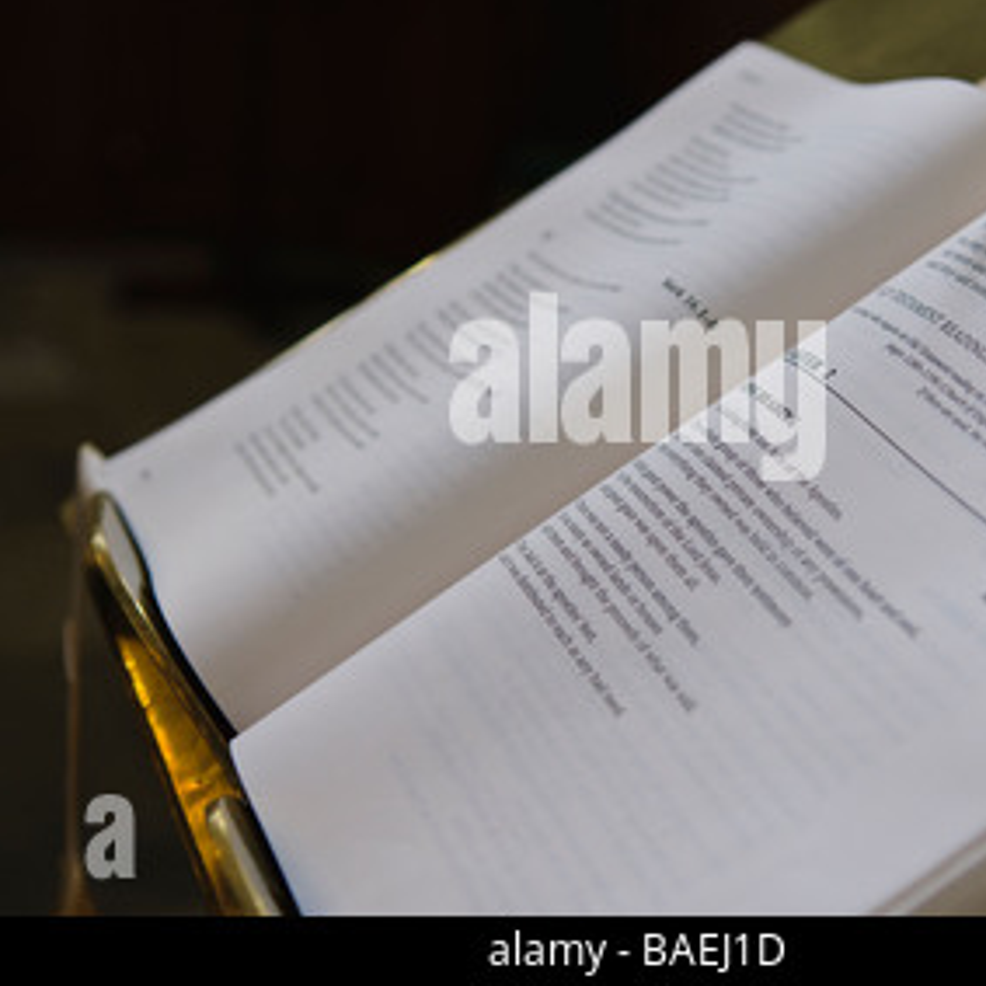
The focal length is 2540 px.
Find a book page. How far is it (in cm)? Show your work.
Position in the image: (590, 242)
Edge pixels: (158, 597), (973, 88)
Size in the image = sqrt((973 - 158)^2 + (597 - 88)^2) = 961 px
Real size: about 24.0 cm
Depth = focal length * real size / size in the image = 2540 * 24.0 / 961 = 63.4 cm
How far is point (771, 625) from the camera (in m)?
0.495
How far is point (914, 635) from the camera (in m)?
0.480
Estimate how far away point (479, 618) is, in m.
0.533
